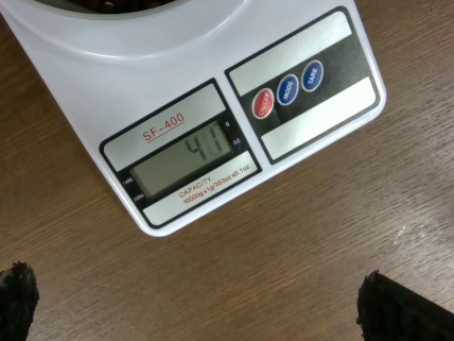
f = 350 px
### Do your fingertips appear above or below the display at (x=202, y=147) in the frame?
below

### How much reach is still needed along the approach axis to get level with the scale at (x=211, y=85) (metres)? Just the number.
0.102

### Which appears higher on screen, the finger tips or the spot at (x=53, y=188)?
the spot at (x=53, y=188)

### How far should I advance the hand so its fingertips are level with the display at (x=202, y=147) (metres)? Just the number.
0.095

